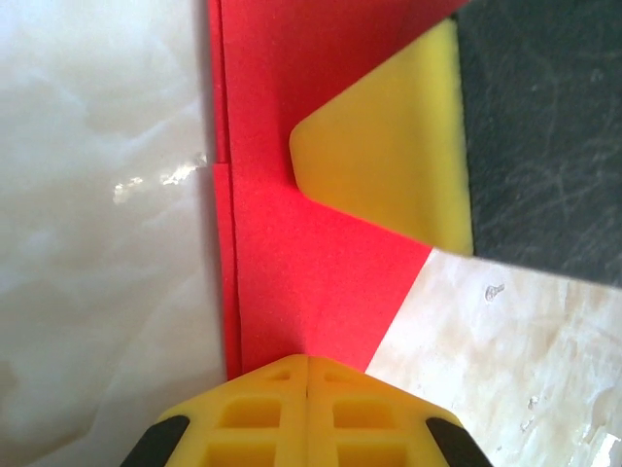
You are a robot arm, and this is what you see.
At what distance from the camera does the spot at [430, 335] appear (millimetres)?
126 millimetres.
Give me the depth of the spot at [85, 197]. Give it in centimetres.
6.6 centimetres.
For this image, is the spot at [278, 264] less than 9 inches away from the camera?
Yes.
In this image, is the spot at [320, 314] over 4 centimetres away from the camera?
Yes.
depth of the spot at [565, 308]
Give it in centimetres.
18.9 centimetres.
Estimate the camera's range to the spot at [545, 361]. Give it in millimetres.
181 millimetres.
